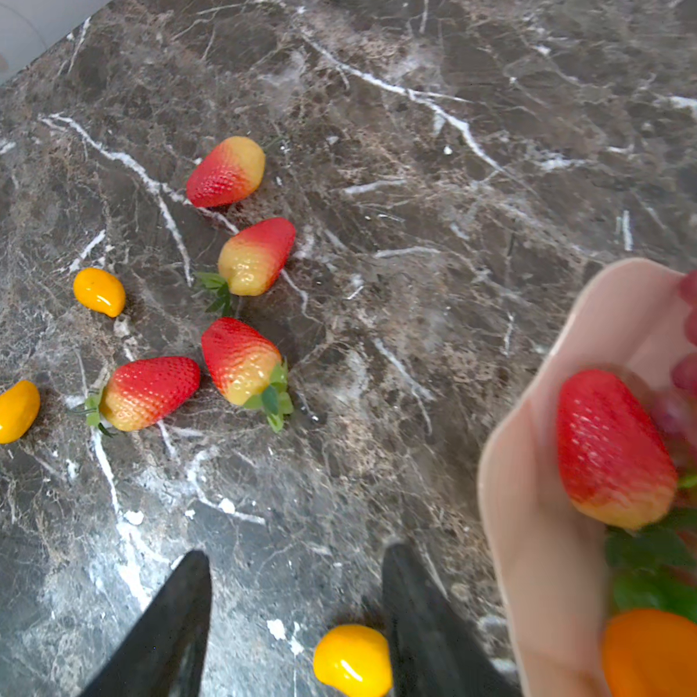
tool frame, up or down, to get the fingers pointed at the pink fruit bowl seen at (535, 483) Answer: down
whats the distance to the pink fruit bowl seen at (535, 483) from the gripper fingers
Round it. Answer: 13 centimeters
